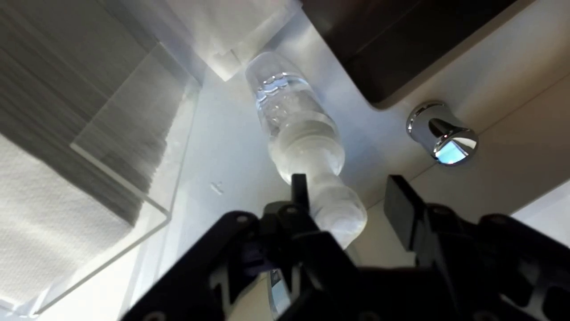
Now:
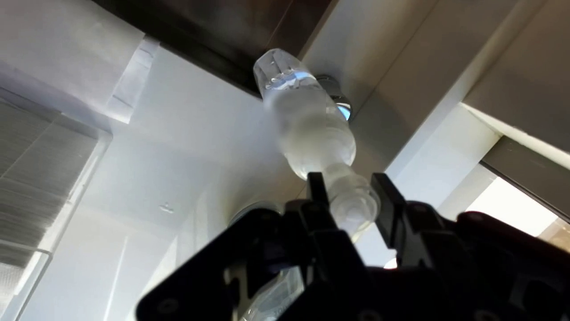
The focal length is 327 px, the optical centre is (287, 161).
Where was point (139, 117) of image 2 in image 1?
[239, 78]
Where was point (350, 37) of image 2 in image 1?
[483, 74]
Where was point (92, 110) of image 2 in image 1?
[194, 51]
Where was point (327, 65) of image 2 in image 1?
[445, 95]
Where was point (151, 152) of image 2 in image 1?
[232, 121]
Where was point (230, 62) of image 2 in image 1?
hidden
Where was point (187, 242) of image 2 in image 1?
hidden
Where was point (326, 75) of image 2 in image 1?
[442, 102]
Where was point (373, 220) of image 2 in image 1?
moved
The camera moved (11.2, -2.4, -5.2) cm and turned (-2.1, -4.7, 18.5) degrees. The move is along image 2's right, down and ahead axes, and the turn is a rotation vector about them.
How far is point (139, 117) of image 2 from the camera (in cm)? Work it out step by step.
In image 1: (239, 78)
Lens distortion: small
Without the rotation = (239, 78) rotated by (2.1, 4.7, -18.5) degrees = (240, 82)
Shift in x = 240 − 139 = 101 px
Pixels from centre = 240 − 287 = -47 px
Depth = (focal length × move right − pixels from centre × move ahead) ÷ shift = (327 × 11.2 − (-47) × (-5.2)) ÷ 101 = (3662.4 − 244.4) ÷ 101 = 3418 ÷ 101 = 33.8 cm
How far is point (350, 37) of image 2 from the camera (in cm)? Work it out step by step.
In image 1: (483, 74)
Lens distortion: small
Without the rotation = (483, 74) rotated by (2.1, 4.7, -18.5) degrees = (481, -10)
Shift in x = 481 − 350 = 131 px
Pixels from centre = 481 − 287 = 194 px
Depth = (focal length × move right − pixels from centre × move ahead) ÷ shift = (327 × 11.2 − 194 × (-5.2)) ÷ 131 = (3662.4 − (-1008.8)) ÷ 131 = 4671.2 ÷ 131 = 35.7 cm
